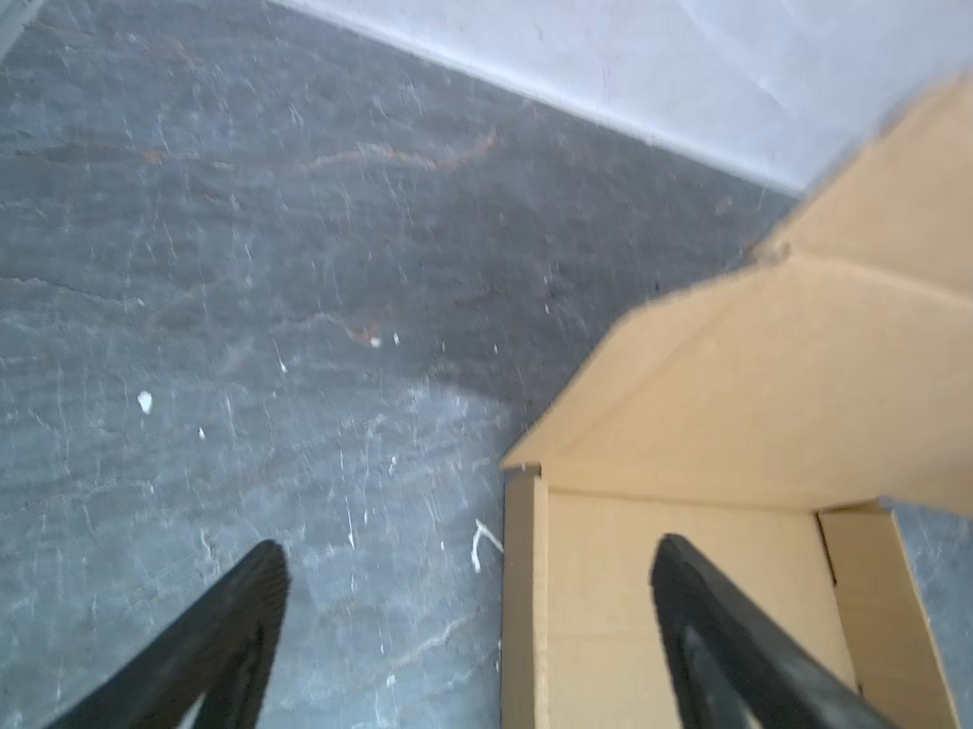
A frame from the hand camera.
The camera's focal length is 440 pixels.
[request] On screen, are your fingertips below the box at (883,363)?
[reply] Yes.
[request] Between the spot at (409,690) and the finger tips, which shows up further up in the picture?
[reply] The finger tips are further up in the picture.
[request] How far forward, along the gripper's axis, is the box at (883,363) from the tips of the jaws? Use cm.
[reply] About 8 cm, forward only.
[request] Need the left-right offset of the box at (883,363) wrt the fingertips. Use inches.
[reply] Estimate: 6 in to the right.
